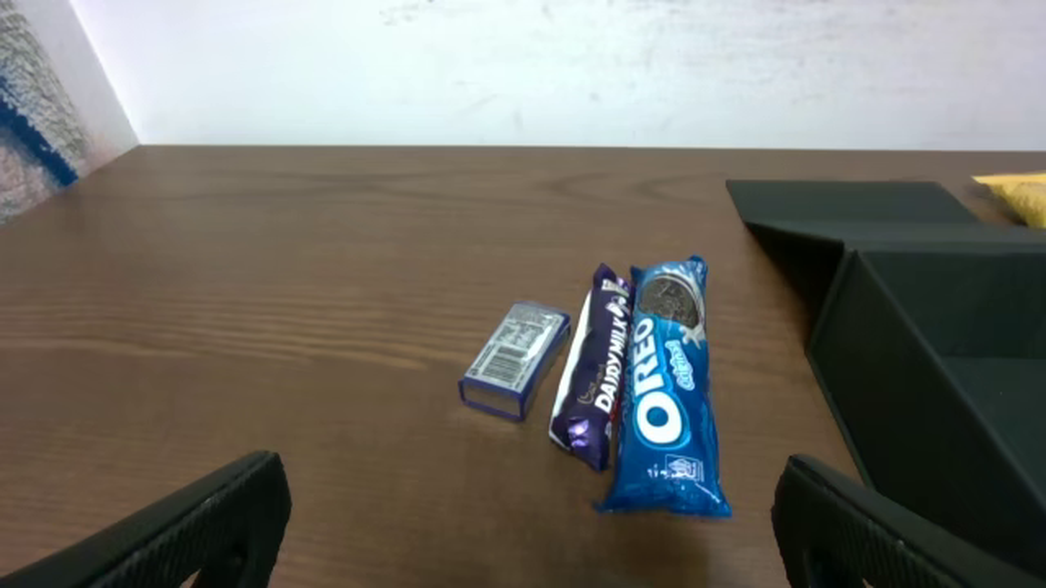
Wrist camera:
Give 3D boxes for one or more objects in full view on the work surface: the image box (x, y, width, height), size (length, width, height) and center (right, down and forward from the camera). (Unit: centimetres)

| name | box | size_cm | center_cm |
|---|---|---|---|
| blue Oreo cookie packet | [597, 256, 134, 262] | [16.4, 5.0, 4.4] | [8.0, 4.7, 29.3] |
| purple chocolate bar | [549, 265, 84, 207] | [12.9, 3.2, 3.2] | [4.4, 4.2, 31.1] |

